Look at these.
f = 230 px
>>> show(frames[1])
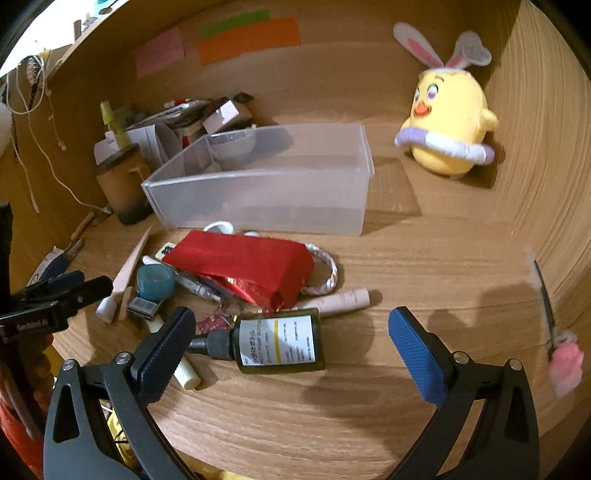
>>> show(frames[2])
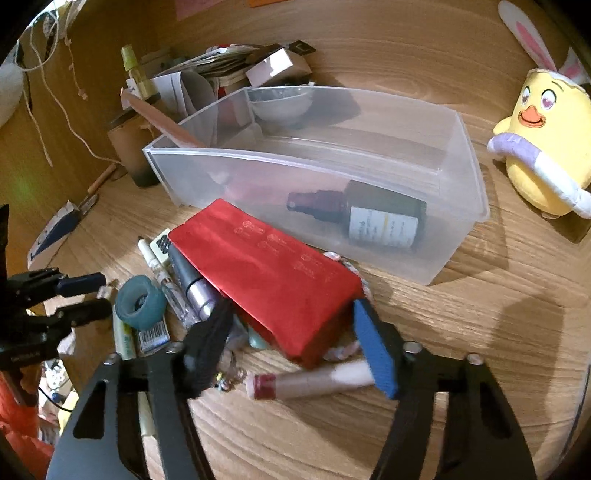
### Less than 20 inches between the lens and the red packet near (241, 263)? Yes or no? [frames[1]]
yes

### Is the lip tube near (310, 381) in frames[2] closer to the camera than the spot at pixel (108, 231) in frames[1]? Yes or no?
yes

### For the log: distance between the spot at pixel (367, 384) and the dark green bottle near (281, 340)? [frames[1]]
approx. 2.7 inches

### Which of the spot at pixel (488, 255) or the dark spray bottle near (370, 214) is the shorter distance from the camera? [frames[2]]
the dark spray bottle near (370, 214)

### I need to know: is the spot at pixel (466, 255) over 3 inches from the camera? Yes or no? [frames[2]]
yes

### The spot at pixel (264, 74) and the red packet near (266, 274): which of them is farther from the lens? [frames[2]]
the spot at pixel (264, 74)

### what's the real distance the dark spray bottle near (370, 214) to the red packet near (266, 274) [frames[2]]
approx. 2.5 inches

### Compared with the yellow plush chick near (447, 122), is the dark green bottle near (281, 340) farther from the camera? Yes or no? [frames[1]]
no

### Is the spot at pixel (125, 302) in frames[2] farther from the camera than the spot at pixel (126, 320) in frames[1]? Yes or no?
no

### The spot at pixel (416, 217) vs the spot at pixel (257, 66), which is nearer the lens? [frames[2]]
the spot at pixel (416, 217)

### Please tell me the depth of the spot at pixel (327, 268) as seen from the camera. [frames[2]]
approx. 4.8 inches

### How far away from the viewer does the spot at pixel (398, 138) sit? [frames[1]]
approx. 11.9 inches

